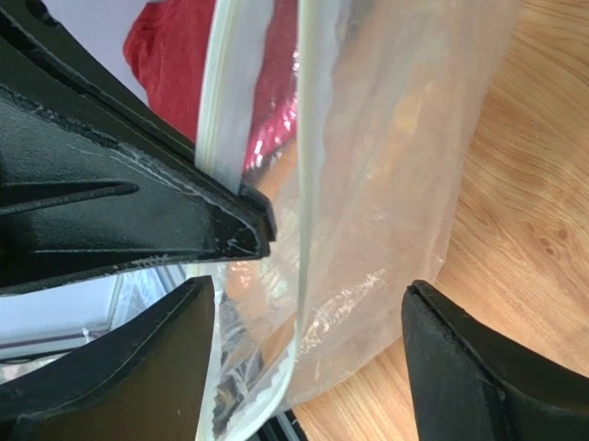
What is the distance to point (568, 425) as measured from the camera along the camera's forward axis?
0.052 metres

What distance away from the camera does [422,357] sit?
12.1 cm

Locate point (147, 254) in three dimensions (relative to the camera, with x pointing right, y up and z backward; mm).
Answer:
(-39, -9, -149)

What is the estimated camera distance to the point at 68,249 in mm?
152

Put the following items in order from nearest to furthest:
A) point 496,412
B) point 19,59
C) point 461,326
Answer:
point 496,412, point 461,326, point 19,59

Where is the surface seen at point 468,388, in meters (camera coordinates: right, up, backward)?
(0.027, -0.026, -0.085)

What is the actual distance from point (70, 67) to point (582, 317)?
0.257m

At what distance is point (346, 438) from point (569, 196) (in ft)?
0.833

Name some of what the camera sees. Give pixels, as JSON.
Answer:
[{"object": "bag", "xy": [396, 112]}]

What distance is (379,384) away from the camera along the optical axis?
1.287 ft

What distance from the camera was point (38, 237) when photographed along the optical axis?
0.497ft

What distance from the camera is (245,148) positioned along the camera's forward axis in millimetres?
143

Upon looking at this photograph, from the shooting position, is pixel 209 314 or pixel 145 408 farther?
pixel 209 314

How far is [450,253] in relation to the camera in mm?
338

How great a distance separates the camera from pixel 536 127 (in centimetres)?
29.0

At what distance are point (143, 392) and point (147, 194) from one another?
62 mm

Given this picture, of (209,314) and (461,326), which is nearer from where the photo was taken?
(461,326)

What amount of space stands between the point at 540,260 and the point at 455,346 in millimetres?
221
